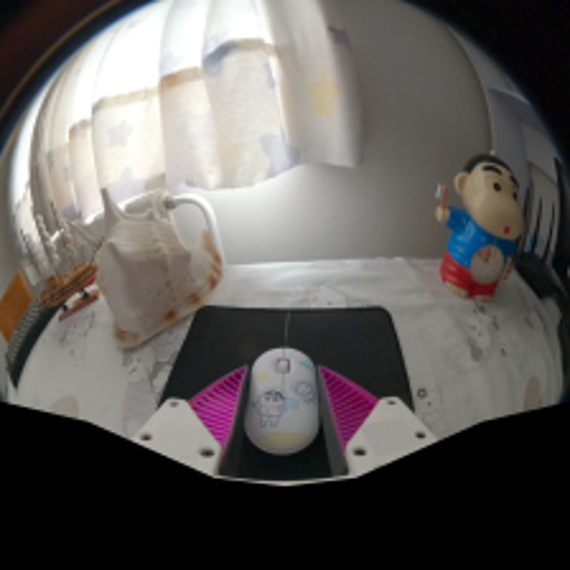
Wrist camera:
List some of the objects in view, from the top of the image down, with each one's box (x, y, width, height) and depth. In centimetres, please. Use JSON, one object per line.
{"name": "large conch shell", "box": [94, 188, 127, 161], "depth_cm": 22.3}
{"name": "black mouse pad", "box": [160, 305, 255, 176], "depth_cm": 22.7}

